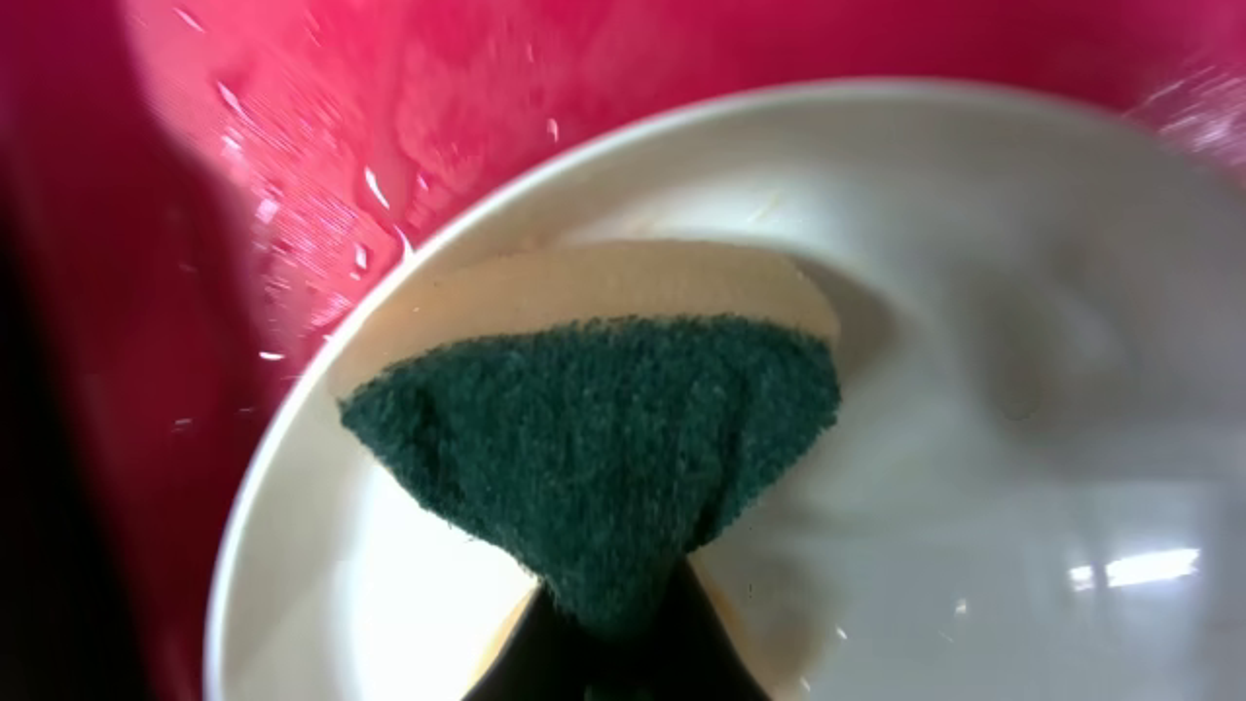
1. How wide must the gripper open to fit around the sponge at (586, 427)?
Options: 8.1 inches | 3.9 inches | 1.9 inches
1.9 inches
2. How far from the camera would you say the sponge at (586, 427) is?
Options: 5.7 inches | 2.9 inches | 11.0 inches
2.9 inches
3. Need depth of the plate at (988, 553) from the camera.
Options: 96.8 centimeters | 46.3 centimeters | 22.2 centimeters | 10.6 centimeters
10.6 centimeters
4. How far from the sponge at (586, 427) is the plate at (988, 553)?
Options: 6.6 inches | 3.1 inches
3.1 inches
